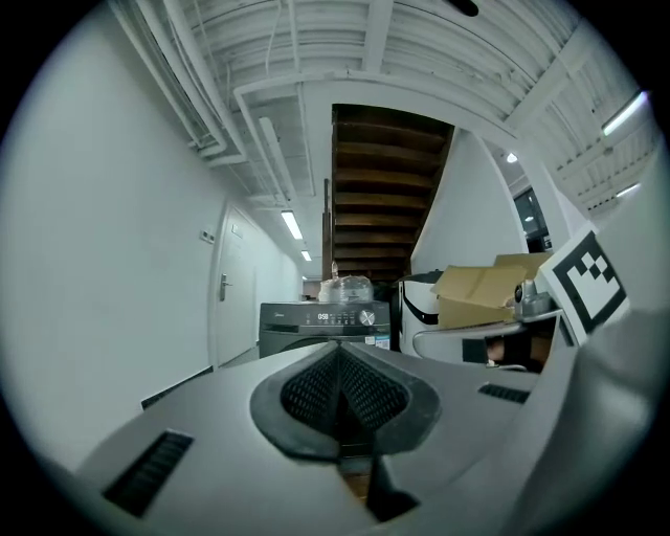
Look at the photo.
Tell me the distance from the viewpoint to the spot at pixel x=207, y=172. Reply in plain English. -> The spot at pixel x=207, y=172 sits about 4 feet away.
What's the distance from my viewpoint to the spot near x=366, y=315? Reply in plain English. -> Estimated at 2 feet.
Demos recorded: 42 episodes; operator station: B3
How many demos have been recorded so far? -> 42 episodes have been recorded.
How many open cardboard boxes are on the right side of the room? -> There is one open cardboard box.
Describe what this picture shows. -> A fisheye view from a gripper shows a white room with a door on the left, a dark appliance in front of wooden stairs, and an open cardboard box on the right.
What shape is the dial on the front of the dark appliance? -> Round
